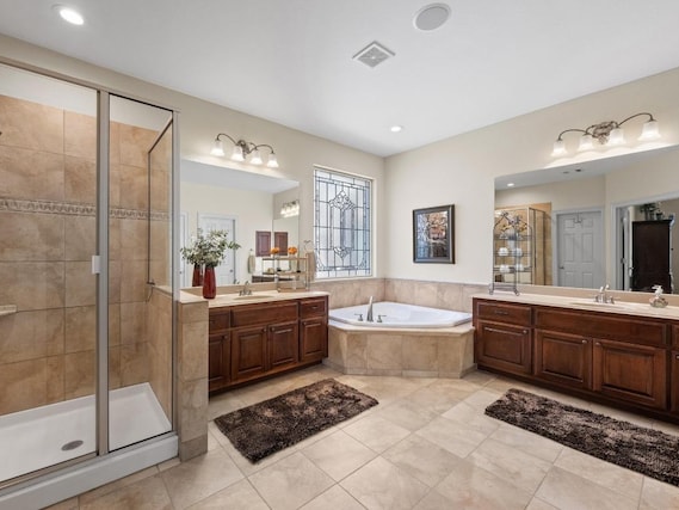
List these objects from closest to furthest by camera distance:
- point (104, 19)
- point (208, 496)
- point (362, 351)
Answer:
point (208, 496)
point (104, 19)
point (362, 351)

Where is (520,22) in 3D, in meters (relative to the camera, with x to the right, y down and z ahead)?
(1.20, -1.55, 2.13)

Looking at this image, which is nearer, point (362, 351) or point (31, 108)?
point (31, 108)

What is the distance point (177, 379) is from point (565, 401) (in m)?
3.12

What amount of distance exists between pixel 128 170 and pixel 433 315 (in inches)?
145

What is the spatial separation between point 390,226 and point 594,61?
2817mm

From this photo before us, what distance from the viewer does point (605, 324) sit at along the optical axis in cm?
269

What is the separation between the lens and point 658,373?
2.47 m

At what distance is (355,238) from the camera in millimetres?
4654

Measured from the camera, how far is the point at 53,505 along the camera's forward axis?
149 centimetres

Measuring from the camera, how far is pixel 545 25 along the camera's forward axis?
2.17 m

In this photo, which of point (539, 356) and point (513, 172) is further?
point (513, 172)

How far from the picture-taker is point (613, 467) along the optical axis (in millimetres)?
1919

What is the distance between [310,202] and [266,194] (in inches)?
24.0

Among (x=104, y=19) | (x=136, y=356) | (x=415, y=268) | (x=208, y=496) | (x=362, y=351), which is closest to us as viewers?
(x=208, y=496)

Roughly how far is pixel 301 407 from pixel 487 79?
3.25m

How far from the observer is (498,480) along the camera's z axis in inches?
70.3

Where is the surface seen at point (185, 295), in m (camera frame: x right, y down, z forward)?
(-1.11, 0.29, 2.17)

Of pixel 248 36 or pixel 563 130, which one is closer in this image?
pixel 248 36

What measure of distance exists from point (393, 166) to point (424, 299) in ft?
6.74

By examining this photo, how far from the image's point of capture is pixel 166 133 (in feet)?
7.40

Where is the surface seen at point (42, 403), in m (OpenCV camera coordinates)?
(-2.25, 1.12, 2.22)

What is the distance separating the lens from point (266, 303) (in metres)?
3.01
